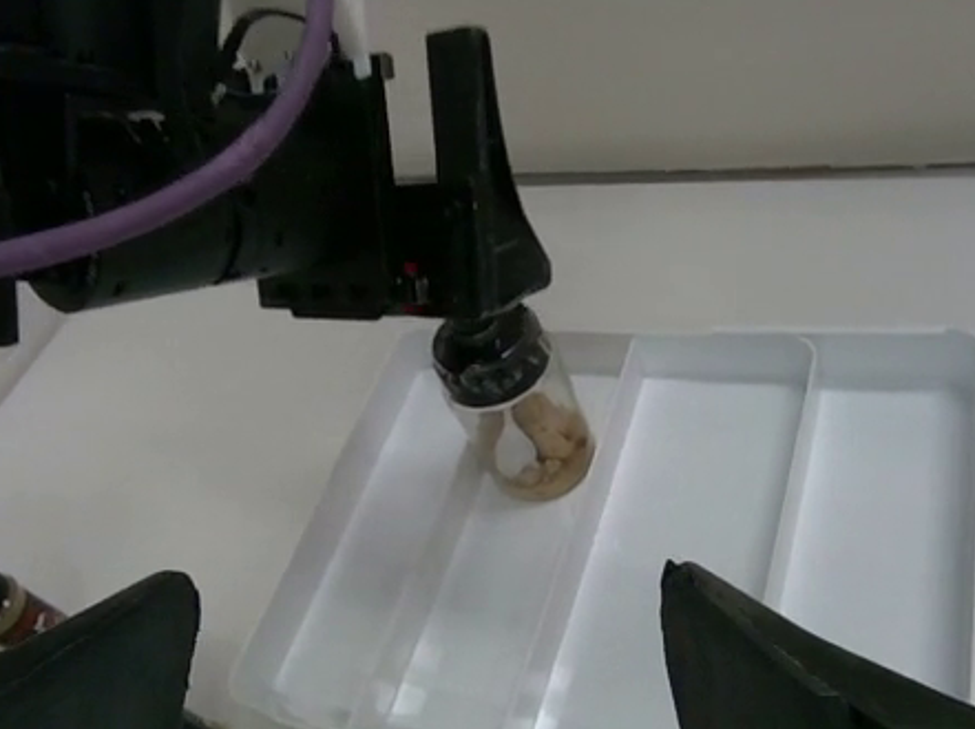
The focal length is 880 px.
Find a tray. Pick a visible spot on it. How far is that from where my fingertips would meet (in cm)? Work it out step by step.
Where the fingertips would meet: at (426, 585), depth ≈ 14.9 cm
Tray: at (465, 630), depth ≈ 47.3 cm
Forward = object depth - fingertip depth = 47.3 - 14.9 = 32.4 cm
Right of the fingertips ≈ 1.0 cm
Down from the fingertips ≈ 6.6 cm
Distance = √(forward² + right² + down²) = √(32.4² + 1.0² + 6.6²) = 33.1 cm
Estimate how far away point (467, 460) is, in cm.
53.5
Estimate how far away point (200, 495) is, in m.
0.613
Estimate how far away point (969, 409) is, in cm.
44.1
